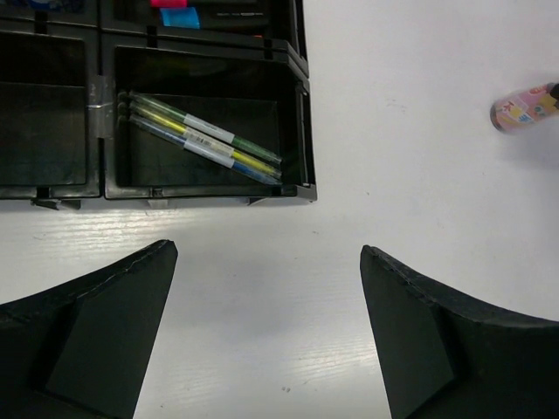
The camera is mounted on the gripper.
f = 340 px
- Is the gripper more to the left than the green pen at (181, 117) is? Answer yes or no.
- No.
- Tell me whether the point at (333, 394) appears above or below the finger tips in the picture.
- In the picture, the point at (333, 394) is below the finger tips.
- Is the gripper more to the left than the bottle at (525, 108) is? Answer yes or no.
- Yes.
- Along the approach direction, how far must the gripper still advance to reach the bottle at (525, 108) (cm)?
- About 27.1 cm, forward only.
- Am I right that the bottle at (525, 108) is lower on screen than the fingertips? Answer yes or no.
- No.
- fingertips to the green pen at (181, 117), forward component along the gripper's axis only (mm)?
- Looks like 186 mm.
